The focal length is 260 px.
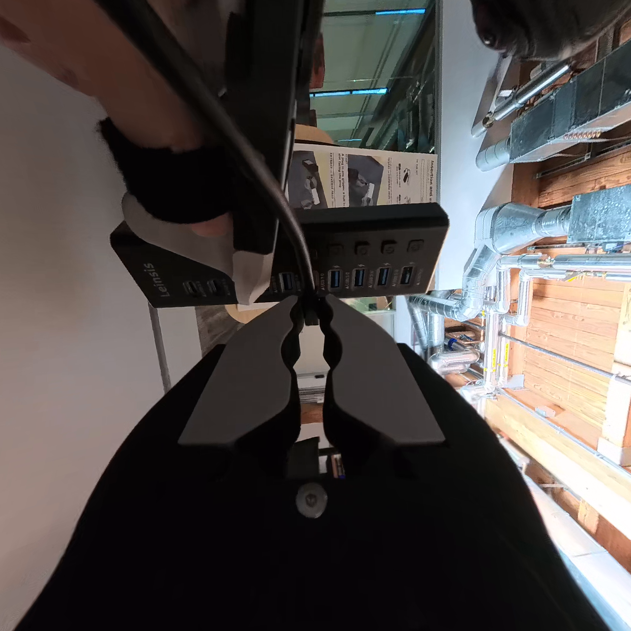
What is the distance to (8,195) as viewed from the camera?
23.9cm

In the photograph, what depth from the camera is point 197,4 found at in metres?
0.061

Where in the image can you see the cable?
(239, 143)

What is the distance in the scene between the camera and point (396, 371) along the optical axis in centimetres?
8.4

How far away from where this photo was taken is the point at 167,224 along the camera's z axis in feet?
0.341

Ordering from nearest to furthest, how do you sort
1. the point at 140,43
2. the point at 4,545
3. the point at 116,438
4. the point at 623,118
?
the point at 140,43 < the point at 4,545 < the point at 116,438 < the point at 623,118

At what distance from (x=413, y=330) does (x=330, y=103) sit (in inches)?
175.50

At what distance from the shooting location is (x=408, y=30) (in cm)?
352.0

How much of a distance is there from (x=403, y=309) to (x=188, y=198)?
435.2 centimetres

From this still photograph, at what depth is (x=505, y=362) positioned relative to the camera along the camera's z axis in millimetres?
2847

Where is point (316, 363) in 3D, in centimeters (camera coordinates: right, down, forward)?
(1.4, 79.8, 441.9)

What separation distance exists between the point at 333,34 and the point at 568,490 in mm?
5933

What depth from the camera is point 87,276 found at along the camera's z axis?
320mm

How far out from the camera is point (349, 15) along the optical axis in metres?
3.231

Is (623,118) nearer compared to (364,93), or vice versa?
(623,118)

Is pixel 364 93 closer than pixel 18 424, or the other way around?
pixel 18 424

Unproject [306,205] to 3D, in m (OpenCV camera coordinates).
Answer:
(-0.017, -0.200, 0.483)

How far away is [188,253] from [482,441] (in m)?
0.122
